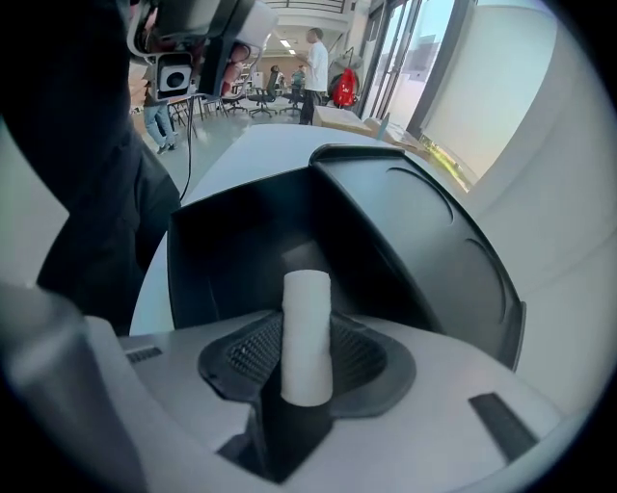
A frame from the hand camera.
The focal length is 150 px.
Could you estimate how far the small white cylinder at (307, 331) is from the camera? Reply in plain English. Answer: The small white cylinder at (307, 331) has a depth from the camera of 9.3 centimeters.
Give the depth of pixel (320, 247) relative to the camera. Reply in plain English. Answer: Pixel (320, 247) lies at roughly 15.4 centimeters from the camera.
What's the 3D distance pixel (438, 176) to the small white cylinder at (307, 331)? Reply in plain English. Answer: The 3D distance between pixel (438, 176) and the small white cylinder at (307, 331) comes to 59.5 centimeters.
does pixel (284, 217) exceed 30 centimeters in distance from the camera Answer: No
